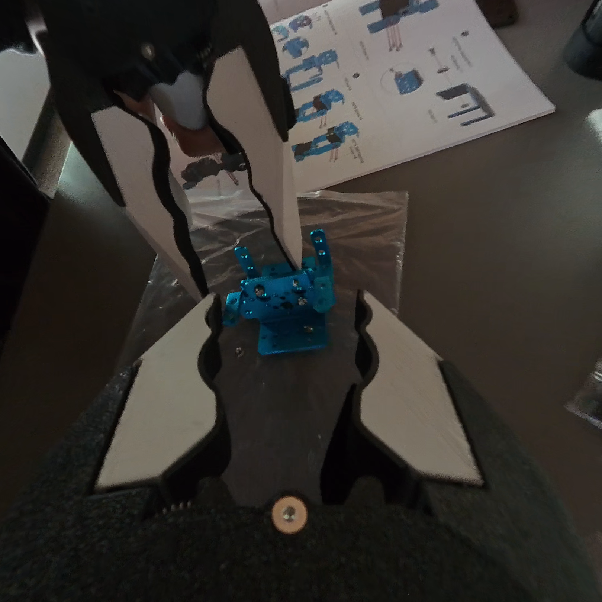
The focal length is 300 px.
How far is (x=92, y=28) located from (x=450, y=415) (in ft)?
0.639

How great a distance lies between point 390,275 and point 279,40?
0.855 ft

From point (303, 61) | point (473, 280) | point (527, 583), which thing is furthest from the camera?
point (303, 61)

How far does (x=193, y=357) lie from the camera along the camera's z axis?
0.297 feet

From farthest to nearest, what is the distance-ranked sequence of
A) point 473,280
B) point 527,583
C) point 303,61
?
point 303,61
point 473,280
point 527,583

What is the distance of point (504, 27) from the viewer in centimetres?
26.1

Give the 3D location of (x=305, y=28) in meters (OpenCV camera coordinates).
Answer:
(0.004, -0.248, 0.298)

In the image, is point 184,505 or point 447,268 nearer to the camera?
point 184,505

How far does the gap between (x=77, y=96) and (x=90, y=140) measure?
0.057ft

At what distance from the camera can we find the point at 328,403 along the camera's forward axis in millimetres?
166

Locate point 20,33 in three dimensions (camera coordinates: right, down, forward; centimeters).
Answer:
(-24.7, -23.3, 27.8)

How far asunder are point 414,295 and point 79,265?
25.5cm

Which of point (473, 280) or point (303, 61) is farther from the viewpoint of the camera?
point (303, 61)

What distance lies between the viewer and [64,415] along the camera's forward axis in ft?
0.619

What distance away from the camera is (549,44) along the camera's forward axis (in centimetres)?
24.5

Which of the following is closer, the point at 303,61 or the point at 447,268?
the point at 447,268

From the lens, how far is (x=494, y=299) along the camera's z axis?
0.575ft

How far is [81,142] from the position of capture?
5.67 inches

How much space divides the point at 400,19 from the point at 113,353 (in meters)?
0.359

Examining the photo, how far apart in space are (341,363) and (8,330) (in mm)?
256

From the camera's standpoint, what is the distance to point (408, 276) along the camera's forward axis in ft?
0.623

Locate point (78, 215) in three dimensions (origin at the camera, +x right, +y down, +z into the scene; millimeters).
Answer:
(-194, -72, 263)

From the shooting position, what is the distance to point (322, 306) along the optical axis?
163 millimetres
